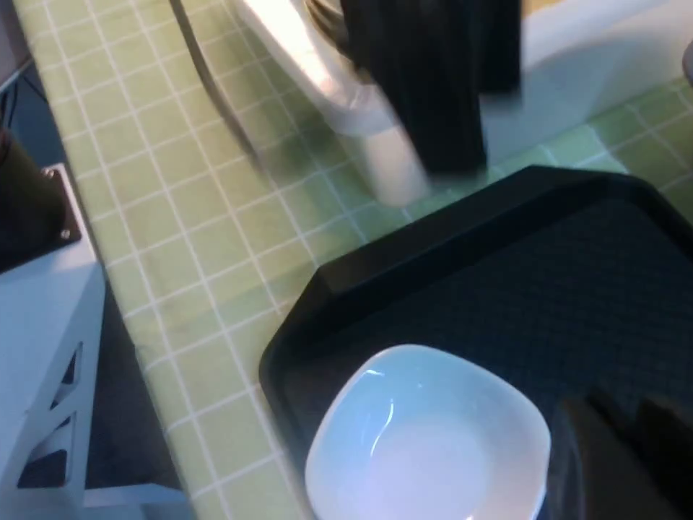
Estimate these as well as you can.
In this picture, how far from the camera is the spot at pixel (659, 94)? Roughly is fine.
About 525 mm
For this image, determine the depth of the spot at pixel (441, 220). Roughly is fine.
About 457 mm
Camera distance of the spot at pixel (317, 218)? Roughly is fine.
About 508 mm
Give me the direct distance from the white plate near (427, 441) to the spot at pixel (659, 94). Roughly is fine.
About 341 mm
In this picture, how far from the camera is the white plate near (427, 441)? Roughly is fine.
About 409 mm
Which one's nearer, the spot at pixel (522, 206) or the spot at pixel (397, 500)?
The spot at pixel (397, 500)
